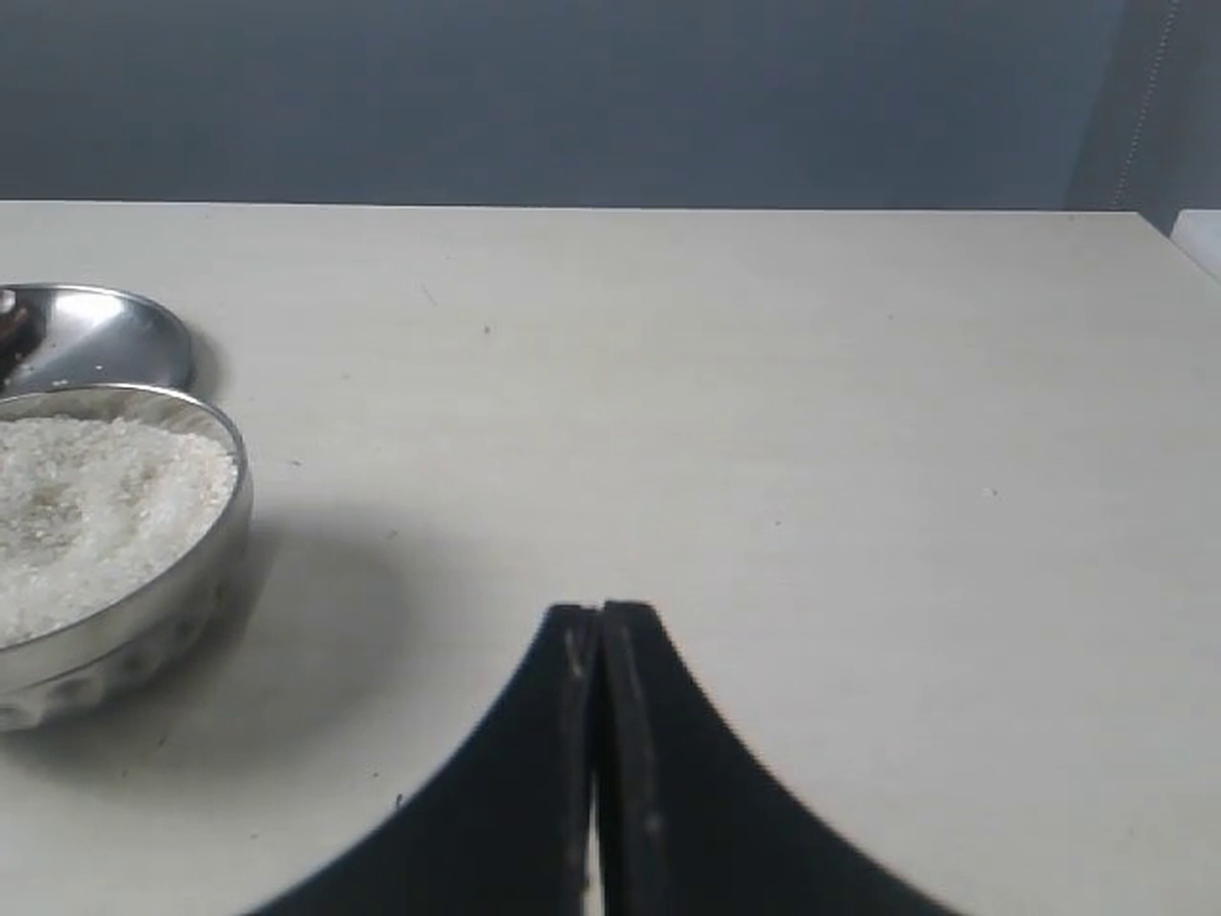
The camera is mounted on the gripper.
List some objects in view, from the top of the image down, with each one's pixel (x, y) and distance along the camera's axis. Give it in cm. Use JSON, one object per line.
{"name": "metal bowl", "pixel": [52, 336], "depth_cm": 50.8}
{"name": "white rice", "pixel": [92, 512], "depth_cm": 33.5}
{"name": "metal bowl", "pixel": [73, 668], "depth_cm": 27.1}

